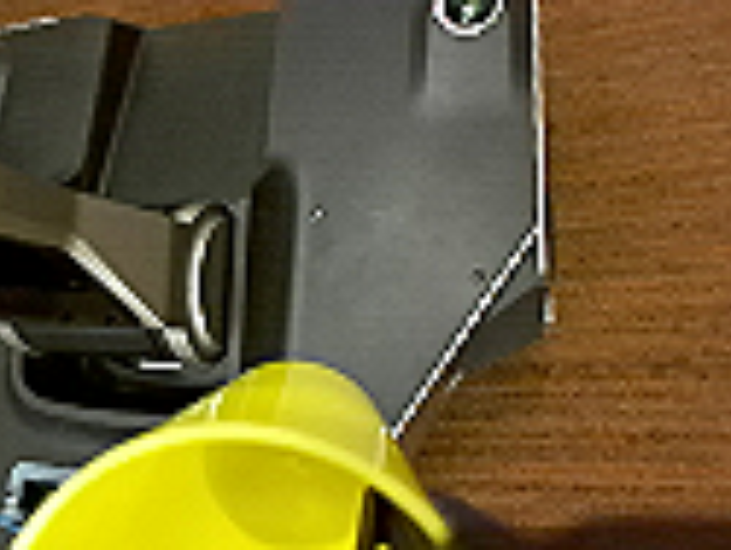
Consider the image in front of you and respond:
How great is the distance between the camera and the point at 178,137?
1.738ft

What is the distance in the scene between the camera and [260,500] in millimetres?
148

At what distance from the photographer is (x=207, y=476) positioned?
14.1 centimetres

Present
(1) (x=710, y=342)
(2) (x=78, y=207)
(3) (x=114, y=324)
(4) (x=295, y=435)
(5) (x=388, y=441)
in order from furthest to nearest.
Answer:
(1) (x=710, y=342) → (3) (x=114, y=324) → (2) (x=78, y=207) → (5) (x=388, y=441) → (4) (x=295, y=435)

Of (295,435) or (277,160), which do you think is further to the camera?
(277,160)

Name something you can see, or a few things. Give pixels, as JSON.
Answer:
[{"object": "yellow bowl", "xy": [236, 476]}]

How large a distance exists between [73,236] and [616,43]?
674 mm

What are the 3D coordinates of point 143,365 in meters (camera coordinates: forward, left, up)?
(0.427, 0.185, -0.076)

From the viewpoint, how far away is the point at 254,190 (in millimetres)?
430

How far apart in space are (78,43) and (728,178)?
0.748 metres

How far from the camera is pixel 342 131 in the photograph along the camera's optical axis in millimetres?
456

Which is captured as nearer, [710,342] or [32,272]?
[32,272]

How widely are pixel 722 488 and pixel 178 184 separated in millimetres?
691

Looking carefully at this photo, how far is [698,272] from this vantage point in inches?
25.16

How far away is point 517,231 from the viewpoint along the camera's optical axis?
414 millimetres

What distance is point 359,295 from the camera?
16.44 inches

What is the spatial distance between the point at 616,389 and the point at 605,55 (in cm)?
41.4

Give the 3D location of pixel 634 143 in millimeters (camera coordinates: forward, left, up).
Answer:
(663, -322, 159)
